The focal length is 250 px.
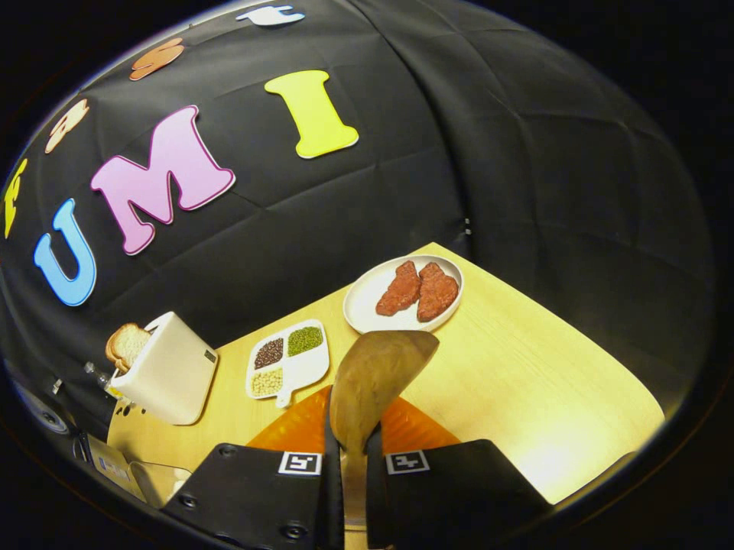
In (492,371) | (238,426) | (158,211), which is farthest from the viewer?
(158,211)

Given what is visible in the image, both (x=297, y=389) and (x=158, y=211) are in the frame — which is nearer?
(x=297, y=389)

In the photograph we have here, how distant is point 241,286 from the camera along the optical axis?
0.540 metres

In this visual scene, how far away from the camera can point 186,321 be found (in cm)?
50.5

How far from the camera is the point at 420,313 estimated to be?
1.086 ft

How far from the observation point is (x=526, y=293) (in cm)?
68.8

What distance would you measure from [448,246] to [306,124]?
0.573 metres

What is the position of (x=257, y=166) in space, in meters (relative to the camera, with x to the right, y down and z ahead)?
(-0.240, -0.278, 0.460)

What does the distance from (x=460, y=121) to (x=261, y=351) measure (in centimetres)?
80.6

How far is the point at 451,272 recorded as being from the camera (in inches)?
14.69

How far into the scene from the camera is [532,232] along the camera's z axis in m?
0.573

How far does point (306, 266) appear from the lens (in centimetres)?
59.0

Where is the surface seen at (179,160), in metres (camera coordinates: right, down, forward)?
(-0.417, -0.304, 0.371)

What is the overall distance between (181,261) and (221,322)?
8.24 inches

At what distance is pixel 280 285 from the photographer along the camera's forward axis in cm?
58.0

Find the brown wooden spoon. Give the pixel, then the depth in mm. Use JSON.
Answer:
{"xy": [373, 383], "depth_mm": 86}

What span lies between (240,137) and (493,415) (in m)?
0.701

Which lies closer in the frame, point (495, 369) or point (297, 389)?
point (495, 369)
